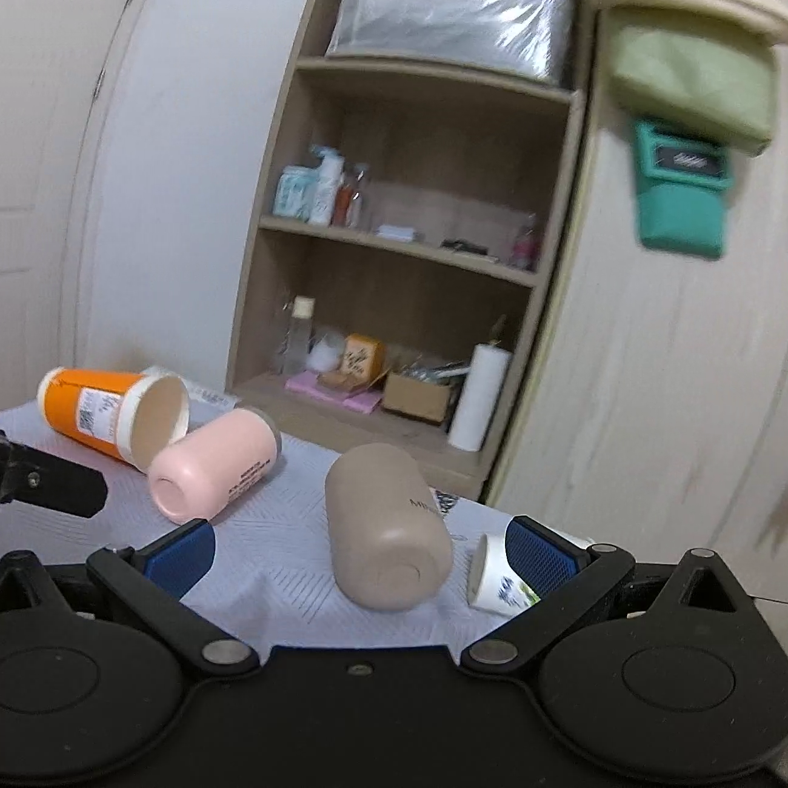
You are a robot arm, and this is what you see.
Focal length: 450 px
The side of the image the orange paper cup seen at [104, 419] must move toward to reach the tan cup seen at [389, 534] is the right.
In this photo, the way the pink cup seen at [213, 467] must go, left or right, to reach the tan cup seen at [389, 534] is right.
